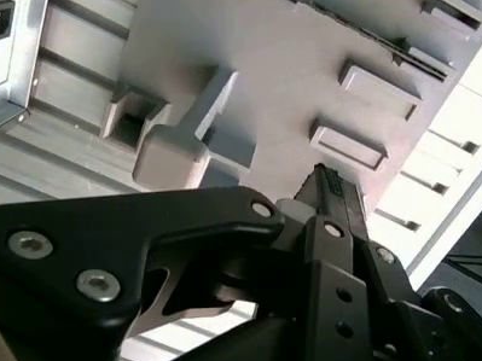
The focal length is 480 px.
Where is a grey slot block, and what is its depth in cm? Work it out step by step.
Location: (390, 98)
Edge pixels: (342, 73), (414, 110)
Size in pixels = √((414 - 342)² + (110 - 73)²) = 81 px
Real size ≈ 5.8 cm
Depth = focal length × real size / size in pixels = 480 × 5.8 / 81 = 34.4 cm
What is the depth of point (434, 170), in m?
0.38
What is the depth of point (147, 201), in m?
0.10
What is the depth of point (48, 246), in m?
0.08
